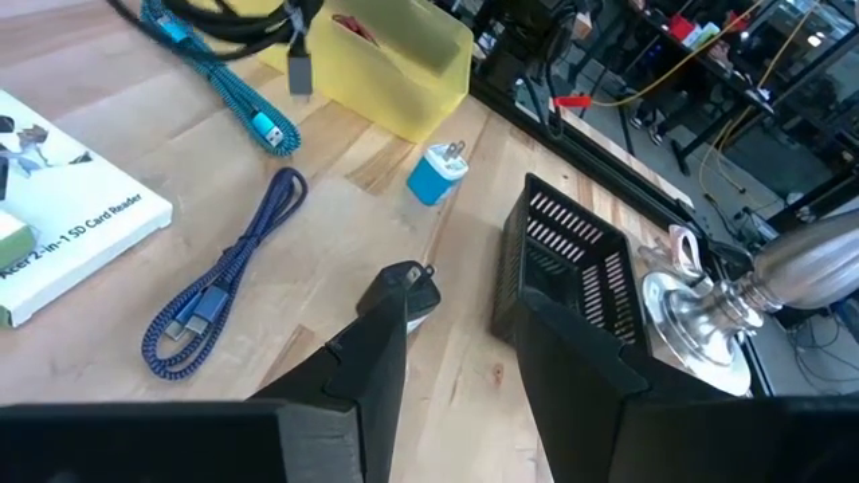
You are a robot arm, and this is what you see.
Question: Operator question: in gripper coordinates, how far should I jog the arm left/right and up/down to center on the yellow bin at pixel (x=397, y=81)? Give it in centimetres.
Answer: left: 3.6 cm, up: 5.0 cm

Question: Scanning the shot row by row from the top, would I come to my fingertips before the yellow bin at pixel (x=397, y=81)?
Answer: no

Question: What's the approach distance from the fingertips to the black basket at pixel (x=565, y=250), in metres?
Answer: 0.282 m

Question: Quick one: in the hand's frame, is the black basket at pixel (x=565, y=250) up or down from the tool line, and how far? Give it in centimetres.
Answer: down: 9.8 cm

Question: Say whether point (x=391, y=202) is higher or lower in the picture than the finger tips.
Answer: higher

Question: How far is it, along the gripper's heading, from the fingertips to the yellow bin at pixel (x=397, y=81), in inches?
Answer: 11.8 in

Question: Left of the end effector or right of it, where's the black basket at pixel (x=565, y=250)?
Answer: right

